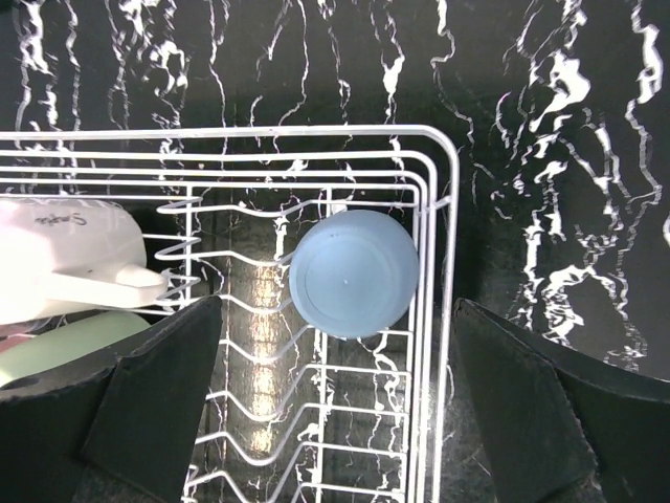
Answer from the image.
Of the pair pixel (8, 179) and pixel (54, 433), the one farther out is pixel (8, 179).
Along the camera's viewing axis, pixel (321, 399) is 32.0 centimeters out.
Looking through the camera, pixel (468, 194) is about 30.2 centimeters away.
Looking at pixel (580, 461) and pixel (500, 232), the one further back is pixel (500, 232).
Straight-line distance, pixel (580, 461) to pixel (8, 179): 46.4 centimeters.
